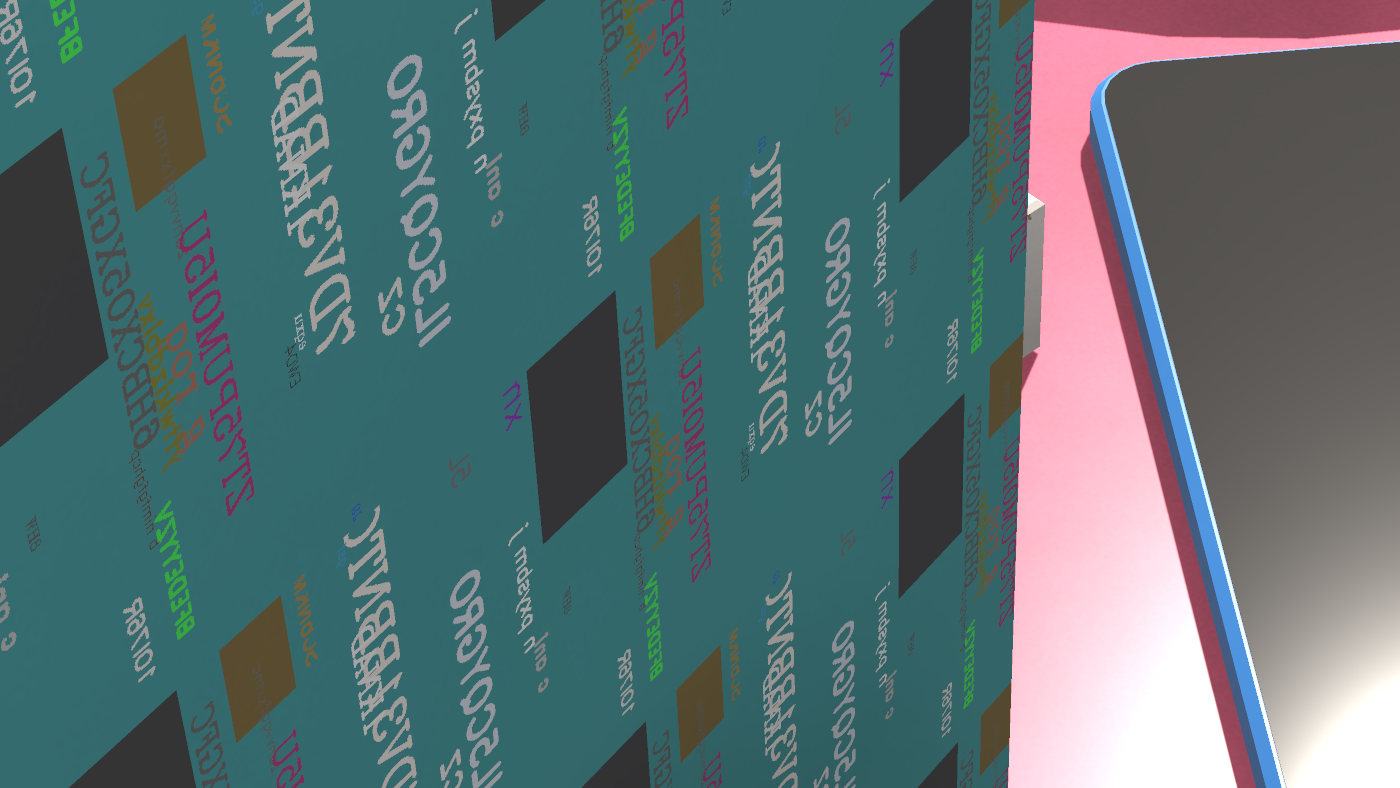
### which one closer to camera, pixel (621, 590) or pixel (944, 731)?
pixel (621, 590)

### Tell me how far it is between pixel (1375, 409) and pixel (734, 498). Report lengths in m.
0.18 meters

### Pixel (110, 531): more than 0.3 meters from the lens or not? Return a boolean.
false

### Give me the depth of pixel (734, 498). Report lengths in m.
0.32 meters

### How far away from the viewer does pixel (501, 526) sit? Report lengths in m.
0.29 meters

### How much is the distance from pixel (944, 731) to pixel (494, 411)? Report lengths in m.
0.12 meters

